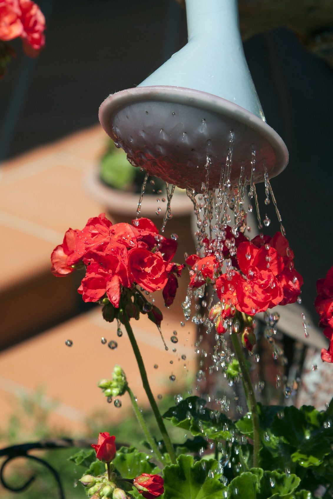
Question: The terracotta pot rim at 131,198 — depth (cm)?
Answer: 169.4 cm

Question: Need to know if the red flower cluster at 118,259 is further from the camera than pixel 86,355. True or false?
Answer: false

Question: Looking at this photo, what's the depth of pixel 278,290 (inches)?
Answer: 24.0 in

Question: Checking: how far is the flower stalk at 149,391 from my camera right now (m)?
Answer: 0.676 m

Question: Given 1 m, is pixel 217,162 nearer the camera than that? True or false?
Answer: true

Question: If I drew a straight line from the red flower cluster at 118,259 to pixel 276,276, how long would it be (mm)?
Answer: 106 mm

